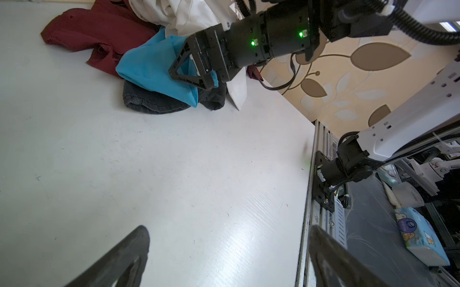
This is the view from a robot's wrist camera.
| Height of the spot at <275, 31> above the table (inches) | 8.5 |
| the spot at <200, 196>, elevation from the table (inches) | 0.0 |
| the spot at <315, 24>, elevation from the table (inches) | 9.7 |
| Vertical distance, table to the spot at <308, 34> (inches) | 9.2 |
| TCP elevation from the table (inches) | 6.6 |
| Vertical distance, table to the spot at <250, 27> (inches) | 7.9 |
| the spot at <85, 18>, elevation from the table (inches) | 1.5 |
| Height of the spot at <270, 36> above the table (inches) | 8.1 |
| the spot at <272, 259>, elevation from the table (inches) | 0.0 |
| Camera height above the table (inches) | 10.3 |
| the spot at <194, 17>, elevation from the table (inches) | 5.1 |
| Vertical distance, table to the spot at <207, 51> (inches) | 5.9 |
